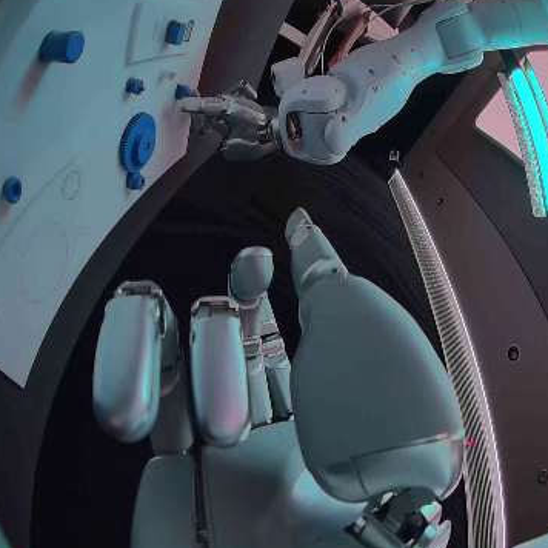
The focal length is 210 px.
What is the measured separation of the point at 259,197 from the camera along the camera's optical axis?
1147 millimetres

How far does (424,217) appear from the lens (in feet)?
6.000

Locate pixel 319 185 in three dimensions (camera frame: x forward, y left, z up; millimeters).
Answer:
(1573, -345, 566)

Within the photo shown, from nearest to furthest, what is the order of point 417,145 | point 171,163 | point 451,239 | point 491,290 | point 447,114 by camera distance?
1. point 171,163
2. point 491,290
3. point 451,239
4. point 447,114
5. point 417,145

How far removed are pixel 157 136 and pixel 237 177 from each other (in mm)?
917

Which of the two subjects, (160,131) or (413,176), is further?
(413,176)

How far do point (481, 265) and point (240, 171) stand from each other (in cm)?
178.7

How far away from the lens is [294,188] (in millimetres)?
1367

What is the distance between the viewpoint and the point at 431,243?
5.314ft

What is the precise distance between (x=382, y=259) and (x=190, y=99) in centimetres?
153.7

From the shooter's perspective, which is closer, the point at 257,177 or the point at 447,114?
the point at 257,177

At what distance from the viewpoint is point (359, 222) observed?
1577 mm

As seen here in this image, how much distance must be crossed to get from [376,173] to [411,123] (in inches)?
32.08

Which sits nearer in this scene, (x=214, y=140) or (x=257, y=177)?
(x=214, y=140)

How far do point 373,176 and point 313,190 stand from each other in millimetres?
1502

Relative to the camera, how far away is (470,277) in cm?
112.5

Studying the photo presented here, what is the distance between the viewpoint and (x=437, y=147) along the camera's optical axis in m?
1.889

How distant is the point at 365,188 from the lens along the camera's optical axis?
2.046m

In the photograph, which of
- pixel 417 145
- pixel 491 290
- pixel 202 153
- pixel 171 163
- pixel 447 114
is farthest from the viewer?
pixel 417 145

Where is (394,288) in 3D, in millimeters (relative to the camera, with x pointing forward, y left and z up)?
(1337, -871, -73)

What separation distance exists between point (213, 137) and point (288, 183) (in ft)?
3.024

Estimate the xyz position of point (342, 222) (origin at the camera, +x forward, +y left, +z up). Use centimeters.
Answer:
(145.0, -49.2, 30.9)

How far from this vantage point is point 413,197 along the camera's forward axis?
82.73 inches
